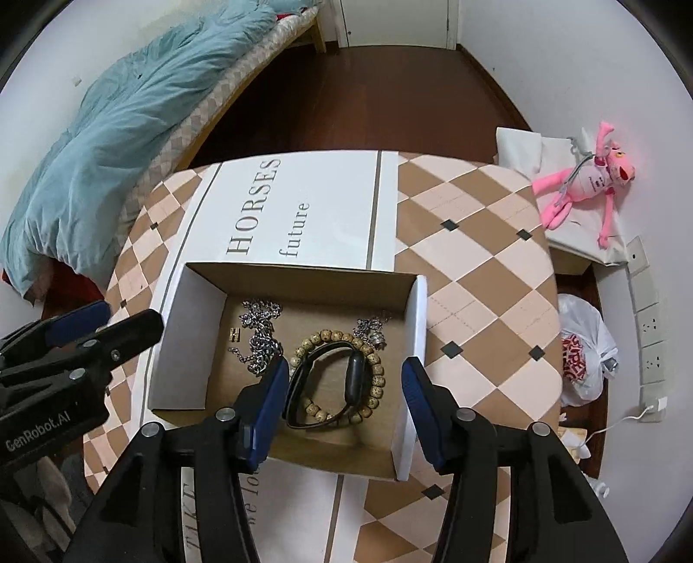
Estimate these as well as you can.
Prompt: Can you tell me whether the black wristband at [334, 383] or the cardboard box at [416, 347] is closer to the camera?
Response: The cardboard box

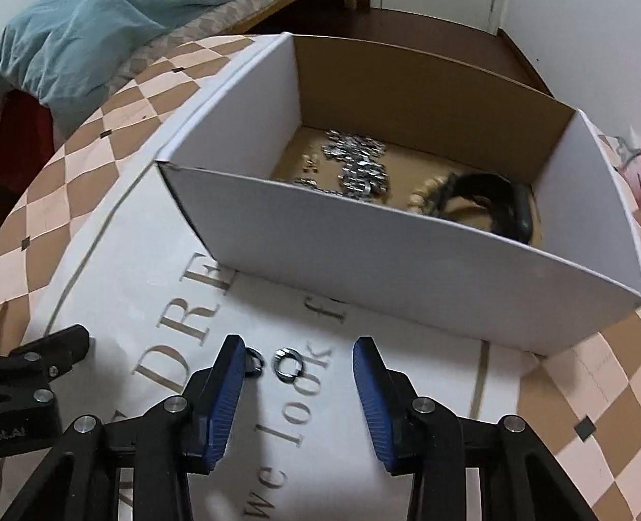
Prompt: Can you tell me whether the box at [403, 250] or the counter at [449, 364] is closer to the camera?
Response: The box

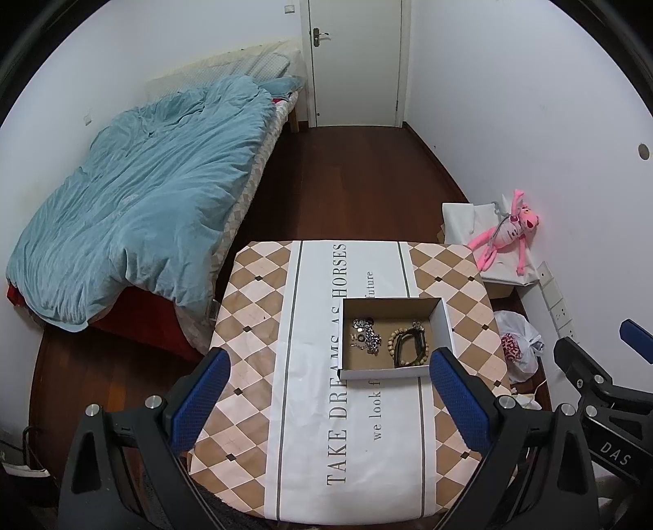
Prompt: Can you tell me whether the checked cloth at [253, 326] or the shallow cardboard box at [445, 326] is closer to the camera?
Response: The shallow cardboard box

